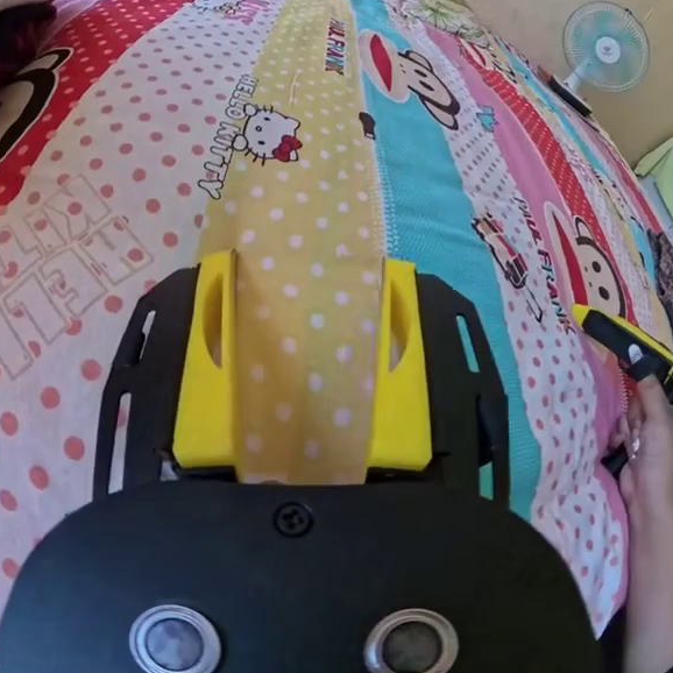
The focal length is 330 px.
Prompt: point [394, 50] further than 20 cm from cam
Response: Yep

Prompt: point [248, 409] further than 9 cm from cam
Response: Yep

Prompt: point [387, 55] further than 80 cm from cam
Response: Nope

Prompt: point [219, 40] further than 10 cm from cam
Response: Yep

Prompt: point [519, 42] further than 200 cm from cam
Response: Nope

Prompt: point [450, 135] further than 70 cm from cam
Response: Nope

